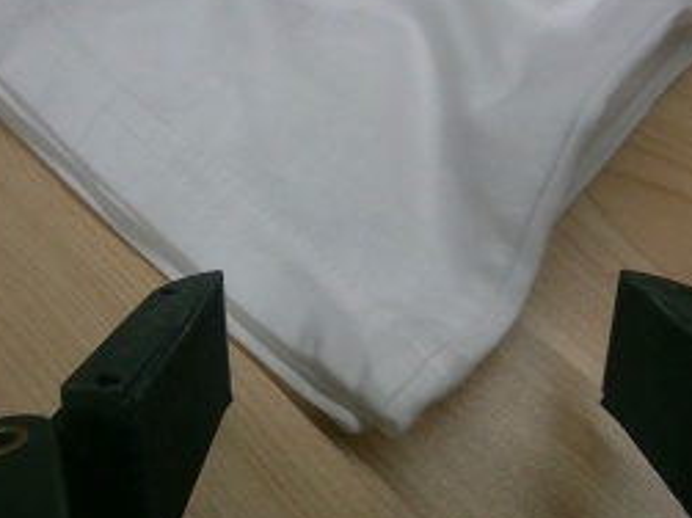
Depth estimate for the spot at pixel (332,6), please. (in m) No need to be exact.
Its depth is about 0.15 m.
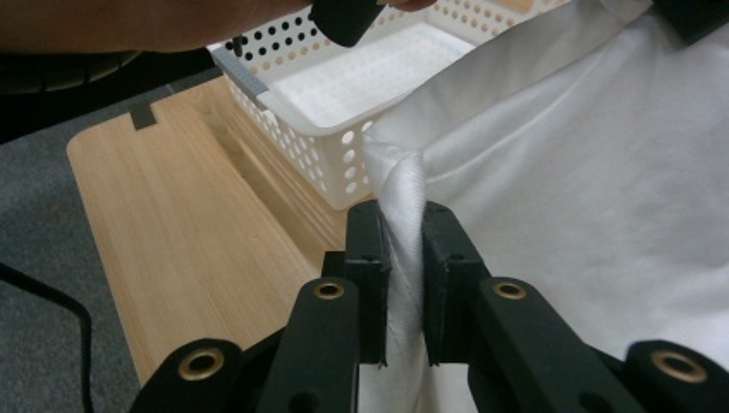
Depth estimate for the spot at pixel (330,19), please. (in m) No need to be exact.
Its depth is about 0.15 m.
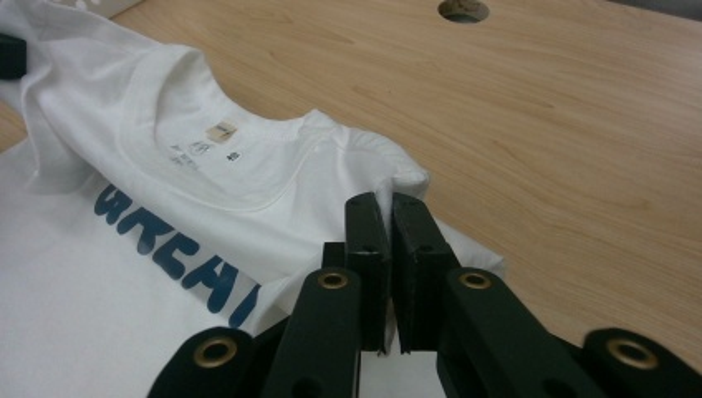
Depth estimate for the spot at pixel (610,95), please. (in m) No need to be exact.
Its depth is about 0.27 m.
